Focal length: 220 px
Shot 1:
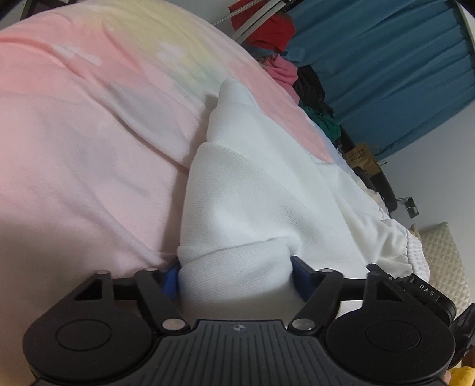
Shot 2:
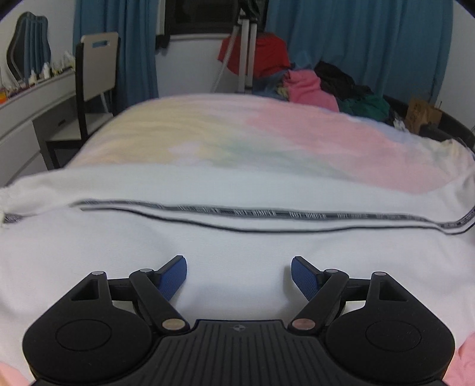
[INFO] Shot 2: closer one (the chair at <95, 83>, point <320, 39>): the chair at <95, 83>
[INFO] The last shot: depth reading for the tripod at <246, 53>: 0.89 m
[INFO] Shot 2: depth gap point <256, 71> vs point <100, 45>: 0.38 m
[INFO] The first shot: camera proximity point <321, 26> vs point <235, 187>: point <235, 187>
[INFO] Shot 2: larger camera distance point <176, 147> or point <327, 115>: point <327, 115>
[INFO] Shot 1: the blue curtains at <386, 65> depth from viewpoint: 1.22 m
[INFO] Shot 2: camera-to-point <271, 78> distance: 1.25 m
